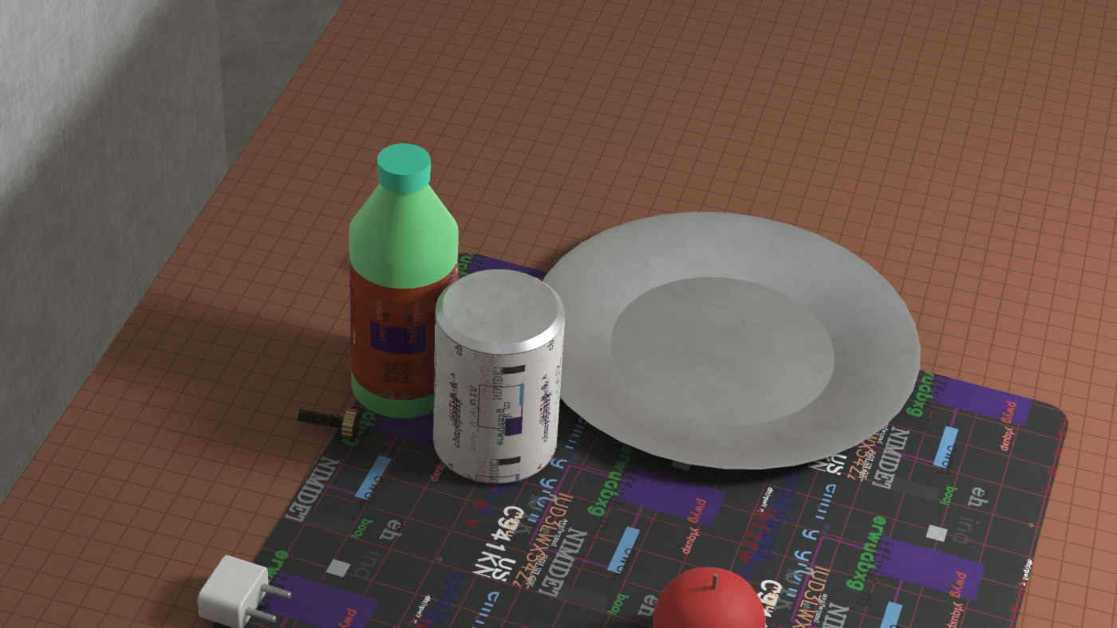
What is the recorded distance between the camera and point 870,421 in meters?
1.349

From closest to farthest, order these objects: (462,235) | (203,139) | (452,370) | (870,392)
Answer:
1. (452,370)
2. (870,392)
3. (462,235)
4. (203,139)

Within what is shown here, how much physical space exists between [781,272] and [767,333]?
0.191 ft

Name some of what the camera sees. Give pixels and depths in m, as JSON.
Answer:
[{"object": "plate", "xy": [731, 340], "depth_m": 1.419}, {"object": "charger", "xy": [236, 593], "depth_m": 1.215}]

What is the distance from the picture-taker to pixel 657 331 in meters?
1.423

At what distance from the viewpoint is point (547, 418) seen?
1297mm

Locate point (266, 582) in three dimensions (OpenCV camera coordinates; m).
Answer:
(-0.162, 0.149, 1.237)

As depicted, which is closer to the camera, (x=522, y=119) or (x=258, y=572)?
(x=258, y=572)

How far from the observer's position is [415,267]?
1.280 metres

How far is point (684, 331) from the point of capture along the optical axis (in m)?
1.423

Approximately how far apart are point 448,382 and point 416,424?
0.085 metres

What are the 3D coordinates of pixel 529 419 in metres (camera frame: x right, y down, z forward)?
(-0.017, 0.061, 1.285)

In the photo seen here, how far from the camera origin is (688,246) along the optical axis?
4.850ft

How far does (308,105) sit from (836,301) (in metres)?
0.417

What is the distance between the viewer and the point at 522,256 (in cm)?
148.2

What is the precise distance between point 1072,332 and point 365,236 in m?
0.479

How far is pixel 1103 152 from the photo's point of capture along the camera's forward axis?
1604 millimetres

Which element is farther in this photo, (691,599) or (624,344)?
(624,344)
